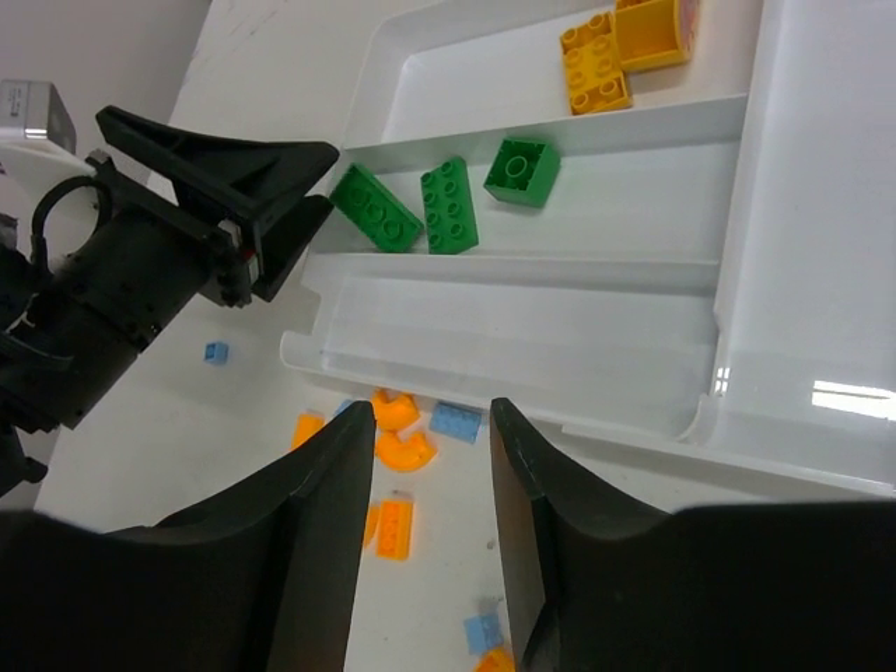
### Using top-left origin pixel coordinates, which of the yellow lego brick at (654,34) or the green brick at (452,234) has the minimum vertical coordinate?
the yellow lego brick

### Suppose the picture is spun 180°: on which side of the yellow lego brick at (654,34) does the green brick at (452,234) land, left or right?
right

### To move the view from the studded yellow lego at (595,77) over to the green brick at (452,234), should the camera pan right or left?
left

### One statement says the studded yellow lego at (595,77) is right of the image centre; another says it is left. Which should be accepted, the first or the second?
the first

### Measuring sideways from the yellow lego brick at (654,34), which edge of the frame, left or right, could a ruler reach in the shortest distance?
right

